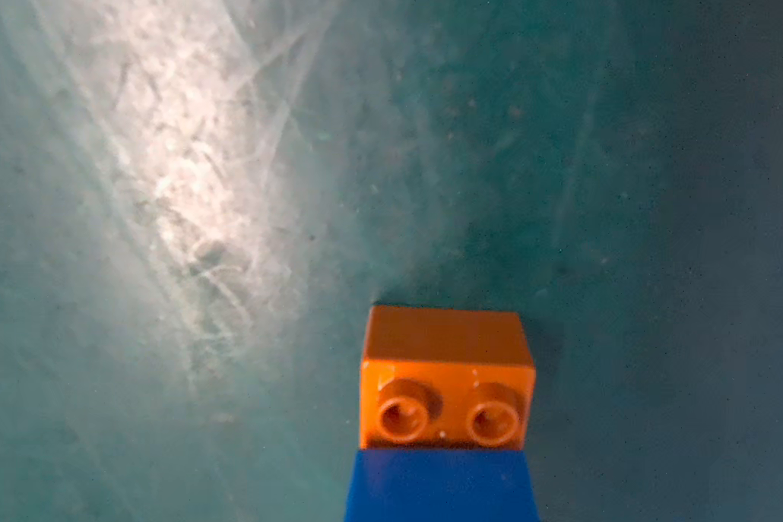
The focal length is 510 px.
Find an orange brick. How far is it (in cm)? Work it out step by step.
Position in the image: (447, 378)
Edge pixels: (361, 376), (534, 379)
Size in the image = √((534 − 361)² + (379 − 376)²) = 173 px
Physical size ≈ 3.1 cm
Depth = focal length × physical size ÷ size in the image = 510 × 3.1 ÷ 173 = 9.1 cm
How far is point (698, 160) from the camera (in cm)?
9.6
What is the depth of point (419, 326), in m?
0.101
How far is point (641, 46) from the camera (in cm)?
8.8
